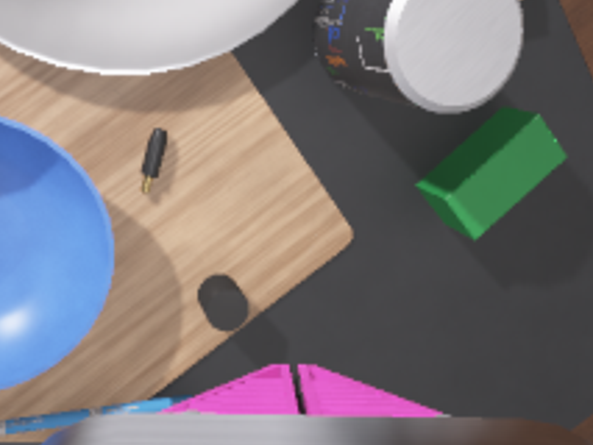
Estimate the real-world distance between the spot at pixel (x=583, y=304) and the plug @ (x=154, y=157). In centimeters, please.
33.6 cm
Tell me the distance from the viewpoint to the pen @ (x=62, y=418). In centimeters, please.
45.6 cm
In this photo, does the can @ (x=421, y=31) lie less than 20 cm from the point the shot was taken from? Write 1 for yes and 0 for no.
0
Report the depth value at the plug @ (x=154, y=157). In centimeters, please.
42.9 cm
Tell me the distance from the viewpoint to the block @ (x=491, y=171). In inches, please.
18.4 in
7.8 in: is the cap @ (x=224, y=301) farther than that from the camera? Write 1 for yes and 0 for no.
1
